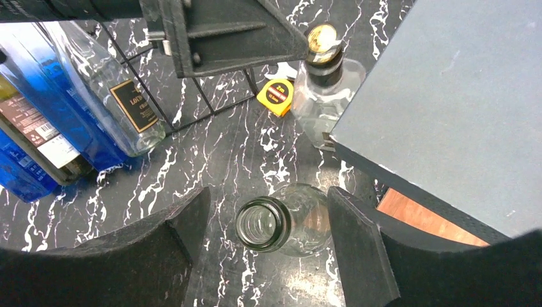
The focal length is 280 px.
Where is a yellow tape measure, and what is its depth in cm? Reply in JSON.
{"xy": [275, 95], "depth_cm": 46.8}
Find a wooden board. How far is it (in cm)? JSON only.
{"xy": [397, 206], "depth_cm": 39.8}
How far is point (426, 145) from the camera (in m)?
0.13
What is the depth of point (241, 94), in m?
0.51
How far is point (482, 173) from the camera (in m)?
0.12
